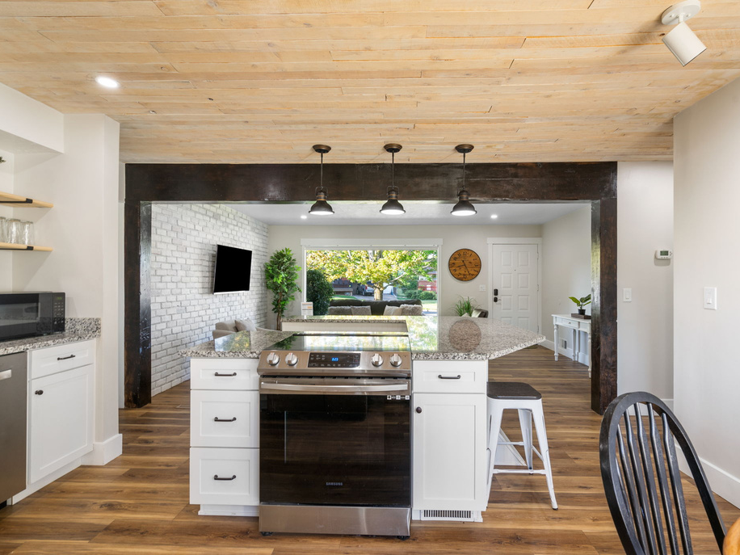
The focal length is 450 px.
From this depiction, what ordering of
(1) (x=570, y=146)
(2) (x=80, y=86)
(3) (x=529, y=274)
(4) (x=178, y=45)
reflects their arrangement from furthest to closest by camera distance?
(3) (x=529, y=274)
(1) (x=570, y=146)
(2) (x=80, y=86)
(4) (x=178, y=45)

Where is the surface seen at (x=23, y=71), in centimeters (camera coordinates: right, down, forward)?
(-174, -103, 233)

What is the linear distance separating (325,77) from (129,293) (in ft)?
9.18

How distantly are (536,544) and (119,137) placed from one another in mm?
3618

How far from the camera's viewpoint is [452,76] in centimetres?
226

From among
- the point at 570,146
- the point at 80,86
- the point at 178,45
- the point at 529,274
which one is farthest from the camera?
the point at 529,274

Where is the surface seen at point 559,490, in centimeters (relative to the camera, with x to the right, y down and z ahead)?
(106, 119, 247)

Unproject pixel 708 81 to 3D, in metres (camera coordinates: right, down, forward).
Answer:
(1.75, -1.01, 2.26)

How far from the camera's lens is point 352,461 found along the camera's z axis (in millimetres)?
2061

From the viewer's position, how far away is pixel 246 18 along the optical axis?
5.90ft

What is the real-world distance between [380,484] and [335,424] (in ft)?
1.12

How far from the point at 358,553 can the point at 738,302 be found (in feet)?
7.26

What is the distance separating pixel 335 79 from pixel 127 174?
8.49 ft

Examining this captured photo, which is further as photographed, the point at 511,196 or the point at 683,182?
the point at 511,196

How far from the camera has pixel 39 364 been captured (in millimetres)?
2455

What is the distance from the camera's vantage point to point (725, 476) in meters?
2.31

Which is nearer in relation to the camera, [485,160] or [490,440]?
[490,440]

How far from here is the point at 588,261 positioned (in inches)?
243

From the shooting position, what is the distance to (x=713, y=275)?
2.39 metres

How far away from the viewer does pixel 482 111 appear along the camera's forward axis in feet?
8.88

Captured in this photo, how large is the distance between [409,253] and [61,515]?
24.9ft

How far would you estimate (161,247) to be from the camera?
4707 mm
